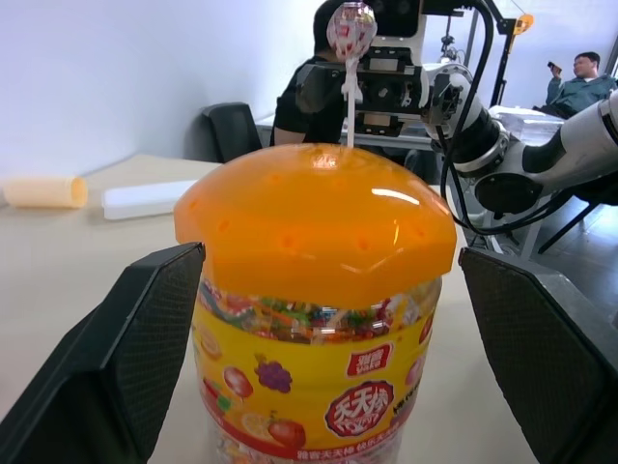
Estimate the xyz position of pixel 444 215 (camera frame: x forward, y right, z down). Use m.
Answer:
(0.153, 0.054, -0.007)

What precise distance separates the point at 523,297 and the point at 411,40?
245mm

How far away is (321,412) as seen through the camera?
0.151 m

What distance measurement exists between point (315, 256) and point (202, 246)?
0.038m

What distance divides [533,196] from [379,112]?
0.228 metres

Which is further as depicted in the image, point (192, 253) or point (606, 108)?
point (606, 108)

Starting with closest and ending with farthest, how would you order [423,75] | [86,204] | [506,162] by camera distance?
[423,75]
[506,162]
[86,204]

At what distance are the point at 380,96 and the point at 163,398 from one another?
0.250 meters

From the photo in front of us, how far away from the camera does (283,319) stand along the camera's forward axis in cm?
13.5

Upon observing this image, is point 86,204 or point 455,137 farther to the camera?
point 86,204

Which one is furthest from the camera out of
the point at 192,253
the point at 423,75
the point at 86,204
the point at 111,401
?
the point at 86,204

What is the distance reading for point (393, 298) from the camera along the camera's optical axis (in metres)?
0.135

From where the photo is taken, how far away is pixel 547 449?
0.066m

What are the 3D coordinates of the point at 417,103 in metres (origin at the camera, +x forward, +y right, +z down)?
(0.276, 0.079, -0.094)

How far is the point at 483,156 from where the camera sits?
0.396 metres

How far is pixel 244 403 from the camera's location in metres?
0.158

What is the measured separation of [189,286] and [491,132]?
0.383m

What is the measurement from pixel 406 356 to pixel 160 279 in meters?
0.113

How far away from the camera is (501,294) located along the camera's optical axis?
0.081 meters

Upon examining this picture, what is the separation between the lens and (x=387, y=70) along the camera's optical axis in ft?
0.839

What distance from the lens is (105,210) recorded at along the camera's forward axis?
1.887 ft

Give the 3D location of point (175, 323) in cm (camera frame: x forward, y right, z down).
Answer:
(7.9, -2.8, 1.9)

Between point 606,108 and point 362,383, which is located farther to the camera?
point 606,108
